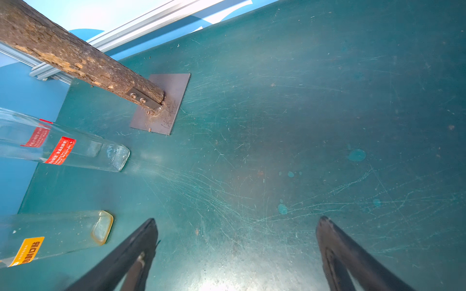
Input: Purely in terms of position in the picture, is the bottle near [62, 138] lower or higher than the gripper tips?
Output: In the picture, the bottle near [62, 138] appears higher than the gripper tips.
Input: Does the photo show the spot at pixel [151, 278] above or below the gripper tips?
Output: The spot at pixel [151, 278] appears below the gripper tips in the photo.
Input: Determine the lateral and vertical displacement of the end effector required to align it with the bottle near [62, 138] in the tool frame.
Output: The in-plane displacement from the gripper axis to the bottle near [62, 138] amounts to 29.7 cm left and 4.0 cm down.
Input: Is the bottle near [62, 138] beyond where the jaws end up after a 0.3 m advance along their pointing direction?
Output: No.
